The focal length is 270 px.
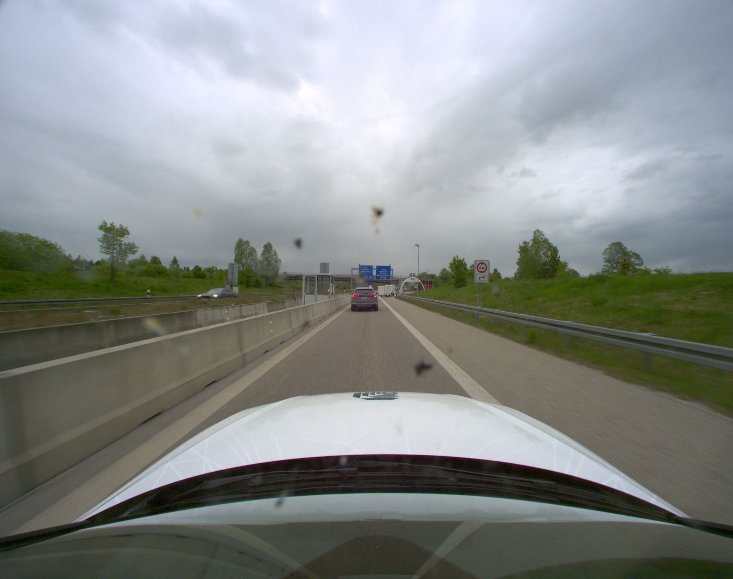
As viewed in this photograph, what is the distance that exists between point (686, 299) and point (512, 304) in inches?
342

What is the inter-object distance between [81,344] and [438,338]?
8.86 metres

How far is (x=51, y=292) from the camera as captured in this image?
75.5 feet

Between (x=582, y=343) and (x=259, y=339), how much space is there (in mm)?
7730

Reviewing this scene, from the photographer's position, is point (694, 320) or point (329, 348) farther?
point (694, 320)

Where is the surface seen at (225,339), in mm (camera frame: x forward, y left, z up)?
(5117, 2734, -960)

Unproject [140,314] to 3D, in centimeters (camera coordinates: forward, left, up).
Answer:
(825, 695, -78)

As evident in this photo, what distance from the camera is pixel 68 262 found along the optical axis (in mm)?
36336

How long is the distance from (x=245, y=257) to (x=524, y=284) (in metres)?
75.3

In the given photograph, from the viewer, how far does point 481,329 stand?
34.0 feet

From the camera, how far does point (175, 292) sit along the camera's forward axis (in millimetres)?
36981

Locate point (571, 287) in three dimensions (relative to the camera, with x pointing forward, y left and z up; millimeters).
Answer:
(16338, -11892, 13)

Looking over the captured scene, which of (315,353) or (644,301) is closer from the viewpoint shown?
(315,353)

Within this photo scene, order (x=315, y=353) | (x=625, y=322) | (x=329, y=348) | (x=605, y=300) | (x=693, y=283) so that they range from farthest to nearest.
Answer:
1. (x=605, y=300)
2. (x=693, y=283)
3. (x=625, y=322)
4. (x=329, y=348)
5. (x=315, y=353)

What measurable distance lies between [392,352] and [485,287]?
86.4ft

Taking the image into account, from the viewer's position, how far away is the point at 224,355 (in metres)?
5.00

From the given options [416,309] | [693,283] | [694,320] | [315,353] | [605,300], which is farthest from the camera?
[416,309]

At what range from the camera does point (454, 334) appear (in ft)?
29.6

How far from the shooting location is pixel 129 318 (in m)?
7.44

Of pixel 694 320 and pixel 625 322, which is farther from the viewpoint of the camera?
pixel 625 322

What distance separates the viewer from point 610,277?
15571 millimetres

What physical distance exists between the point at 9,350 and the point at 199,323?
5431mm

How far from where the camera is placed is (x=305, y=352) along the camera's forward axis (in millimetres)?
6699
